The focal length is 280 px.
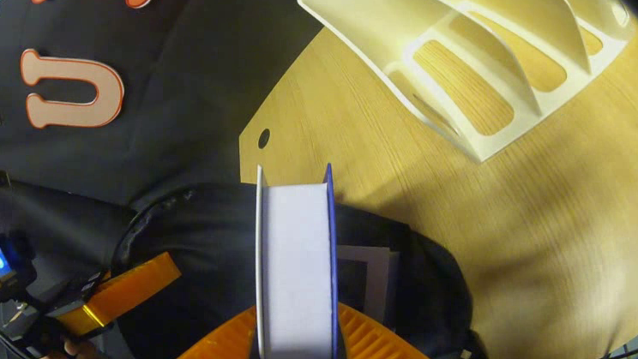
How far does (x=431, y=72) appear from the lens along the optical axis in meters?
0.311

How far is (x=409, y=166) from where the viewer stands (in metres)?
0.320

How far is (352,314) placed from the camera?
0.122 meters

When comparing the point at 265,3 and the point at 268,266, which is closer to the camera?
the point at 268,266

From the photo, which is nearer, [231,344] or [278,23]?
[231,344]

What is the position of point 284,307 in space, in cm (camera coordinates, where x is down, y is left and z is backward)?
(6.4, 1.4, -11.0)

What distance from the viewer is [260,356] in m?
0.088

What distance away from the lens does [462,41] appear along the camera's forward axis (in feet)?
0.905

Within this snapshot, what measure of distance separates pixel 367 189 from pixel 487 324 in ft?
0.799

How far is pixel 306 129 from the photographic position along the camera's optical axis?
0.523m

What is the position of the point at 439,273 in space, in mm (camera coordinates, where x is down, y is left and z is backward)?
(104, -124, -244)

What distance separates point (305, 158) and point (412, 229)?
269 mm

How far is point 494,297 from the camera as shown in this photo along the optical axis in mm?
198

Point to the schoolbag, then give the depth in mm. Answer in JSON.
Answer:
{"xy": [424, 275], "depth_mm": 244}

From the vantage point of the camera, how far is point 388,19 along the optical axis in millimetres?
291

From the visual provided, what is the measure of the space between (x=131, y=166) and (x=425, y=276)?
92.0cm

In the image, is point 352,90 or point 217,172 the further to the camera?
point 217,172

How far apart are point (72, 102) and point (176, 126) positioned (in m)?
0.325
